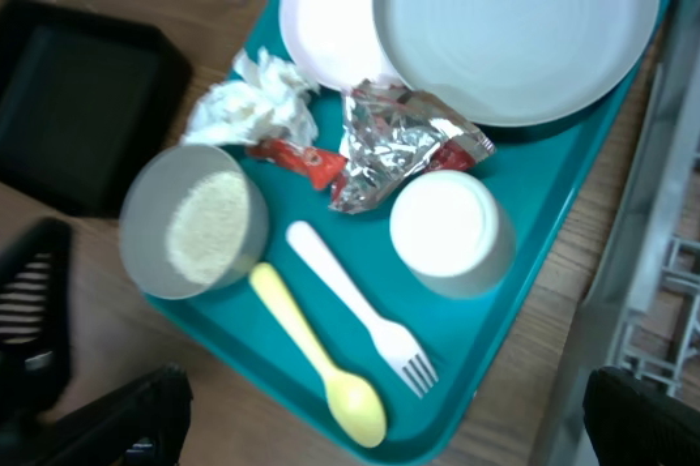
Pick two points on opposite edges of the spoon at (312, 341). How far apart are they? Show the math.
Real span ≈ 15.9 cm
Endpoints: (260, 262), (379, 442)
Apparent span = sqrt((379 - 260)^2 + (442 - 262)^2) = 216 px
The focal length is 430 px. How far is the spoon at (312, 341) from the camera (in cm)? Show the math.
Depth = focal length * real span / apparent span = 430 * 15.9 / 216 = 31.7 cm
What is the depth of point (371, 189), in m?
0.294
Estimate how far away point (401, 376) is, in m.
0.291
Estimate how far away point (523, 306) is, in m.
0.281
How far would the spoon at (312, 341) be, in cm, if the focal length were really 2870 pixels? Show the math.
Depth = focal length * real span / apparent span = 2870 * 15.9 / 216 = 211.3 cm
